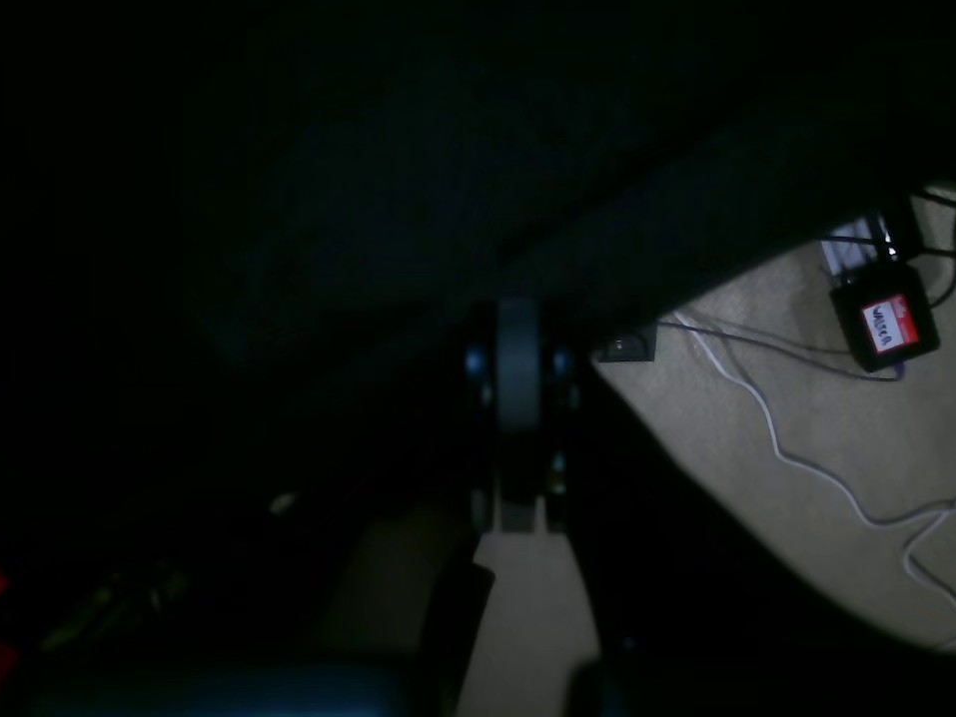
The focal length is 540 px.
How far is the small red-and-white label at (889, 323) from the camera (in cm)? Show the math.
True size ≈ 6.8 cm
Endpoints: (881, 301), (898, 346)
Apparent size = √((898 − 881)² + (346 − 301)²) = 48 px
Depth = focal length × true size ÷ apparent size = 540 × 6.8 ÷ 48 = 76.5 cm
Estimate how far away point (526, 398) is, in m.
0.09
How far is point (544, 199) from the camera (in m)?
0.11
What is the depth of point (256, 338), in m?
0.14
